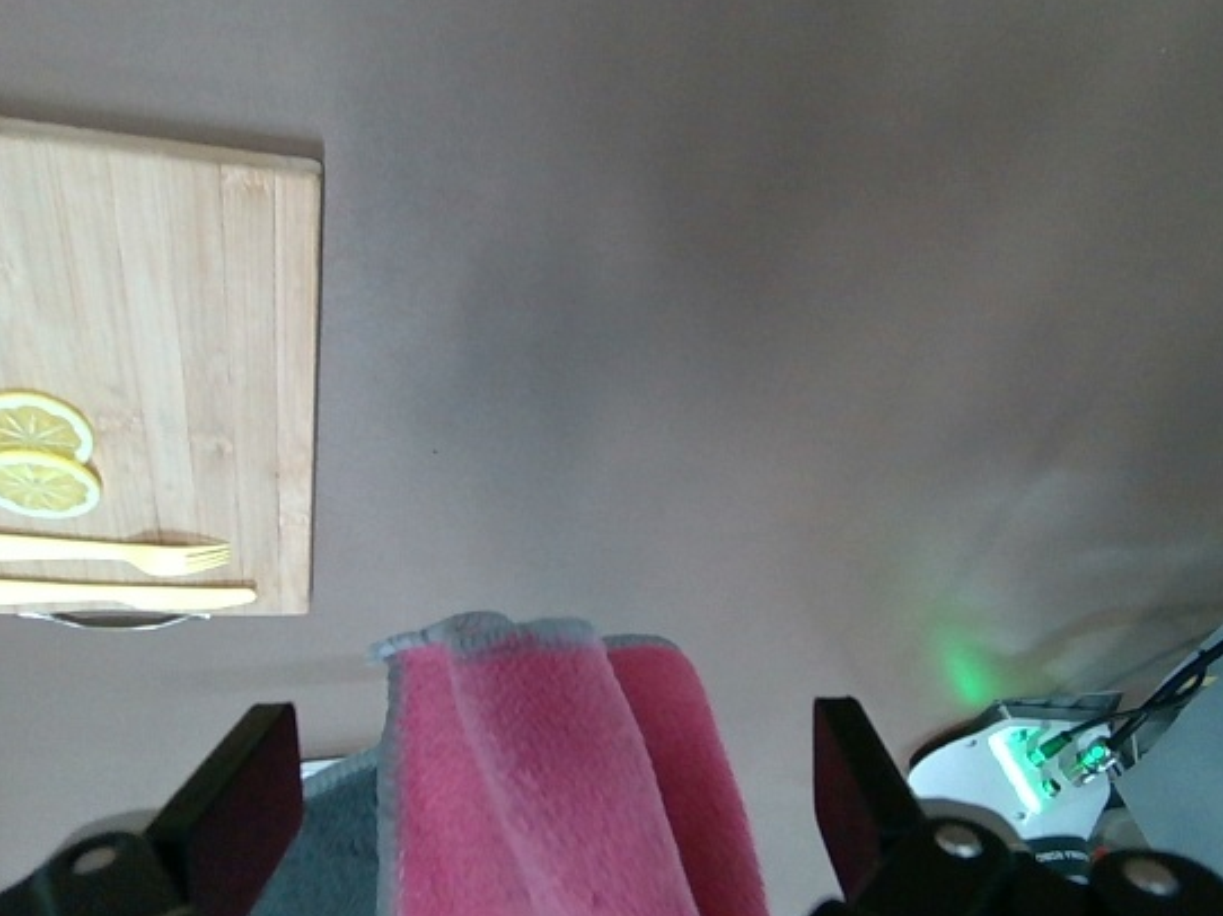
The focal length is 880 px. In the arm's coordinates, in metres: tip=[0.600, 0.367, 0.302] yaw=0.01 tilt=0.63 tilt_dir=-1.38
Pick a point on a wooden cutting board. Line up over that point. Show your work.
Wooden cutting board: pixel (127, 276)
Where the gripper would land: (559, 709)
Gap right in the picture ~ -0.181 m
Gap up in the picture ~ -0.075 m (measured parallel to the ground, though from here the point appears above the landing spot)
Picture right, in the arm's axes = (cos(yaw), sin(yaw)) = (cos(0.01), sin(0.01)) = (1.000, 0.010)
Picture up, in the arm's axes = (-sin(yaw), cos(yaw)) = (-0.010, 1.000)
Move = gap right * picture right + gap up * picture up = -0.181 * (1.000, 0.010) + (-0.075) * (-0.010, 1.000) = (-0.180, -0.077) m
Target = tip + move = (0.600, 0.367) + (-0.180, -0.077) = (0.420, 0.290) m
Length of the move = sqrt((-0.180)**2 + (-0.077)**2) = 0.196 m
Lined up already (within 0.02 m)? 0.196 >= 0.02, so no
